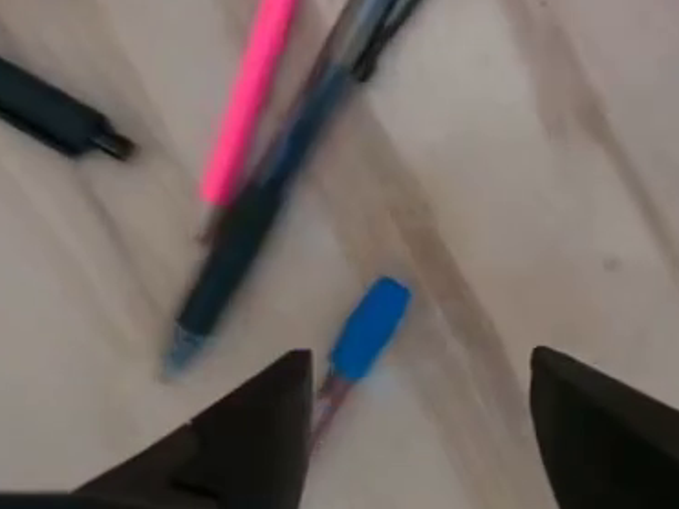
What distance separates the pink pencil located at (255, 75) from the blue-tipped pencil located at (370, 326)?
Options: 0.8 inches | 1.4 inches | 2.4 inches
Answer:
2.4 inches
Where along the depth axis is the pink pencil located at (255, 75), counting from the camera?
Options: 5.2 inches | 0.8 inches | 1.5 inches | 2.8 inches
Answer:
5.2 inches
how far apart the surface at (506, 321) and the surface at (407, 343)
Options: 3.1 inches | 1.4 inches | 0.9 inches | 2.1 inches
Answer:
0.9 inches
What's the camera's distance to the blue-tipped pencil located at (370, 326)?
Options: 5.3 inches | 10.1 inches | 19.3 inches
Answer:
5.3 inches
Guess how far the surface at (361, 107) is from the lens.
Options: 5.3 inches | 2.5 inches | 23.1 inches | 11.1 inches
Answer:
5.3 inches
